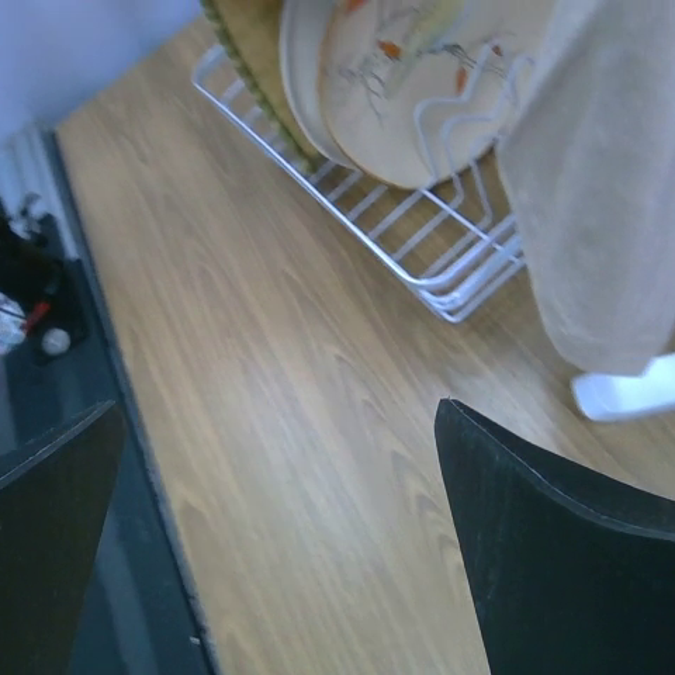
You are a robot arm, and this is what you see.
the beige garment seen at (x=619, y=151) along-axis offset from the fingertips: 6.0 centimeters
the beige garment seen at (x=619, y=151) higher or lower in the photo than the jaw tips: Higher
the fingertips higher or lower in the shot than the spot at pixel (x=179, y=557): Higher
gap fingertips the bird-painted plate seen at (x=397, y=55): 32.1 centimeters
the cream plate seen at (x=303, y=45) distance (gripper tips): 28.6 centimeters
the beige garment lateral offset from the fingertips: Right 9.8 centimeters
